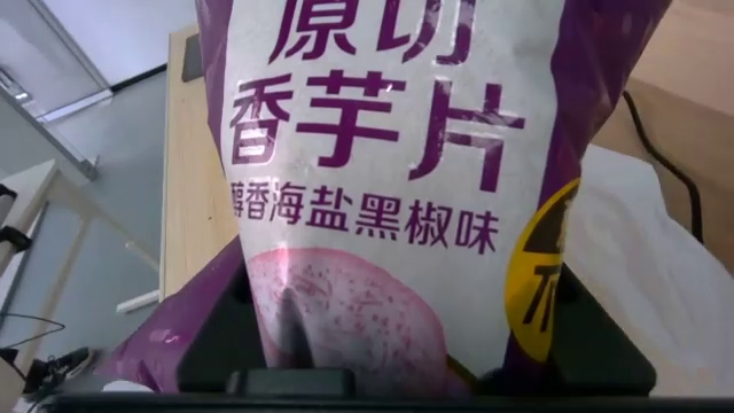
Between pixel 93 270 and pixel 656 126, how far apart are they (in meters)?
2.113

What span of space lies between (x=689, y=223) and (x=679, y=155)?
0.089 metres

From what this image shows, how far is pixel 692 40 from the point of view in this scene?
0.324 meters

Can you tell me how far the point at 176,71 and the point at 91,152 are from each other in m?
2.252

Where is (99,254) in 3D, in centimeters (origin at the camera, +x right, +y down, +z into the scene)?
(-128.7, 23.9, 181.8)

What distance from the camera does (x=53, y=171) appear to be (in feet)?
3.488

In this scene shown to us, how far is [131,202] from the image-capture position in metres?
1.981

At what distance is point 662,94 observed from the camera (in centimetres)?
36.1

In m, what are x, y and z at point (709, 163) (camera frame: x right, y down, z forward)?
(0.303, -0.036, 0.328)

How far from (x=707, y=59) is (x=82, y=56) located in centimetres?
336.9

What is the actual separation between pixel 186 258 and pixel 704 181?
18.46 inches

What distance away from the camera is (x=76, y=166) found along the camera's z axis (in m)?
2.161

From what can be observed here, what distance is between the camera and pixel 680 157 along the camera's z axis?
337 mm

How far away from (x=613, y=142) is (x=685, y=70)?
0.264ft

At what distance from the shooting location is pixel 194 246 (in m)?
0.376

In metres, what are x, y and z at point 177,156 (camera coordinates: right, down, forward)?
(-0.249, -0.064, 0.499)

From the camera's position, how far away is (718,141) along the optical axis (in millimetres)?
325

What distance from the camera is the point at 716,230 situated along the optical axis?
0.276 meters
